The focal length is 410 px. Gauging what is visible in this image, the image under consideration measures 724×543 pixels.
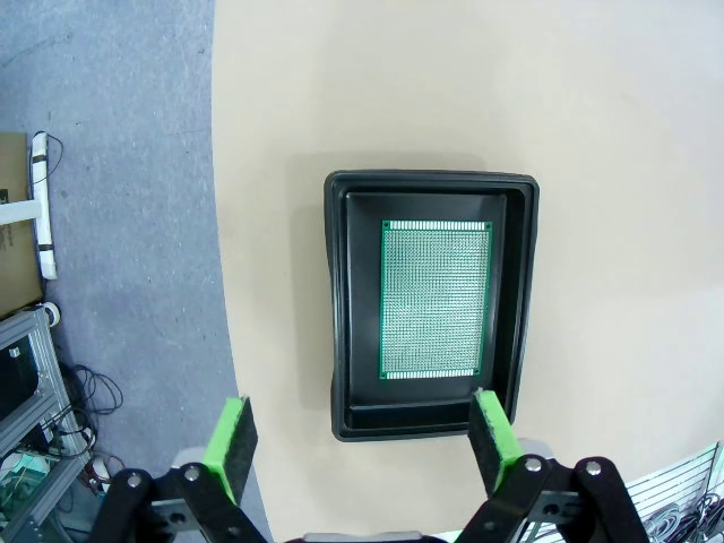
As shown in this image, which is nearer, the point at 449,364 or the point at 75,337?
the point at 449,364

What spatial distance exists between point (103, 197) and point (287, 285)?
1114 mm

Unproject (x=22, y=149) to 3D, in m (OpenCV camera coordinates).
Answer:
(-1.114, -0.417, 0.950)

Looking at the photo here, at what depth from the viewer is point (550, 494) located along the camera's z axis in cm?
8.6

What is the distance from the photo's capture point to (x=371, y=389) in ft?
0.996

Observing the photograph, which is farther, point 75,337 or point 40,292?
point 75,337

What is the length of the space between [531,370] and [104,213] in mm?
1244

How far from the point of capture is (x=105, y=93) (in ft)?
3.266

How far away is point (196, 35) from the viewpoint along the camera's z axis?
0.984 meters

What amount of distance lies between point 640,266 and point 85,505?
2.124 metres

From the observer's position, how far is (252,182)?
0.266 m

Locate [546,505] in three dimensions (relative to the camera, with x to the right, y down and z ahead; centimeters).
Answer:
(4.8, 5.9, 8.8)

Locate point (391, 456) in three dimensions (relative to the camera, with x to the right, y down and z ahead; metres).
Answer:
(0.025, 0.152, 0.324)

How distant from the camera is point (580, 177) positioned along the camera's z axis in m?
0.281

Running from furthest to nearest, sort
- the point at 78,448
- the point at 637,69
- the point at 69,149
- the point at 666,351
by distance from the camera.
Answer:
1. the point at 78,448
2. the point at 69,149
3. the point at 666,351
4. the point at 637,69

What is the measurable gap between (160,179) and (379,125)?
1029mm

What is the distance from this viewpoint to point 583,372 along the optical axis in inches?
12.63

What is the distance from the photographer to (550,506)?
0.291ft

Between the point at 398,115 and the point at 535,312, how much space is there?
0.182 metres

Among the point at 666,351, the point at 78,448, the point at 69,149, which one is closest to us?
the point at 666,351

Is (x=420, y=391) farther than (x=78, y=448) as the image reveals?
No

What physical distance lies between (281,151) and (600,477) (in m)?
0.253

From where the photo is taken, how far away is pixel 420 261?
0.284m
